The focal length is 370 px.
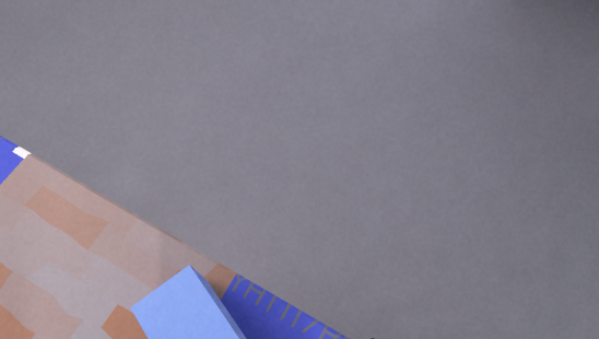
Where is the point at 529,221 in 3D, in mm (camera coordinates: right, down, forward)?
(565, 133, 963)

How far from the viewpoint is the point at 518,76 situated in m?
1.177

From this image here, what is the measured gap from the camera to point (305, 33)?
1255 millimetres

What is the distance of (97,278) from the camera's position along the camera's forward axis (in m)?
0.215

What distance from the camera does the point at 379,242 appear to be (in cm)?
92.9

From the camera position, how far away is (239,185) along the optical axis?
0.994 meters

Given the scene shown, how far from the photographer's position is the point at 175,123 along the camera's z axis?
3.563 ft

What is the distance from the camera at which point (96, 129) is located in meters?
1.072

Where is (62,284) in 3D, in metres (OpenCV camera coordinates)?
(-0.149, 0.072, 0.213)

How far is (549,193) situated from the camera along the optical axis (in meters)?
1.001

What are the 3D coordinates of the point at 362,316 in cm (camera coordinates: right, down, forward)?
(14.1, 34.2, 84.4)

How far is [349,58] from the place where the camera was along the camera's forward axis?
1.206m
